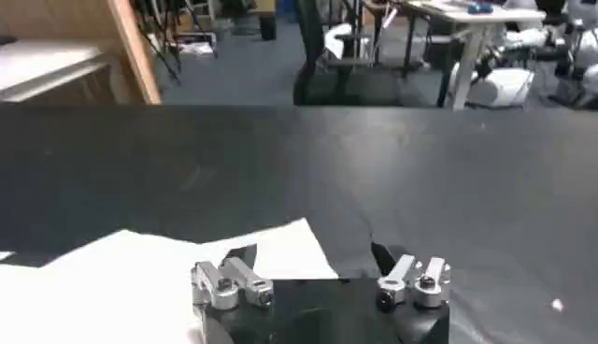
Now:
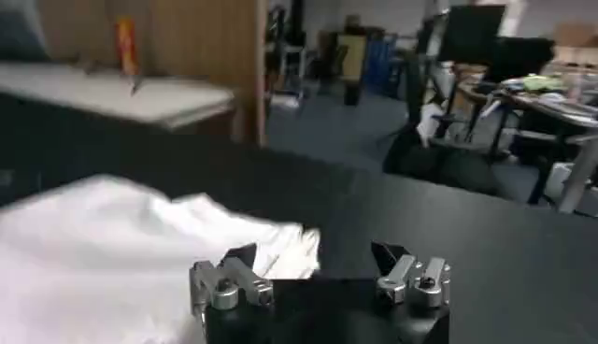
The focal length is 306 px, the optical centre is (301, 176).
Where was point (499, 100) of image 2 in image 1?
[396, 8]
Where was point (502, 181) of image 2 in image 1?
[420, 91]
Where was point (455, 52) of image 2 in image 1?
out of view
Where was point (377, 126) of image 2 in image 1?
[298, 57]
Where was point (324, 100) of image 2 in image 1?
[239, 38]
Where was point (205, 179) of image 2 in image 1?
[23, 151]
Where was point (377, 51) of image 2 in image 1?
out of view
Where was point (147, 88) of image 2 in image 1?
out of view
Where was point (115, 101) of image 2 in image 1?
out of view
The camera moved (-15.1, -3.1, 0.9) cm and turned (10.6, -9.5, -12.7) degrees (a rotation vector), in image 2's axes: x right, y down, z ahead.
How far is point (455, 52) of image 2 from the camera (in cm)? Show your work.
In image 1: out of view, so can't triangulate
Depth ≈ 196.3 cm
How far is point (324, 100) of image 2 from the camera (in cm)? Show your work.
In image 1: (239, 38)
Lens distortion: small
With the camera's turn undone = (239, 38) rotated by (-10.6, 9.5, 12.7) degrees = (316, 99)
Parallax in x = 316 − 324 = -8 px, too small to triangulate
Depth ≈ 539.3 cm
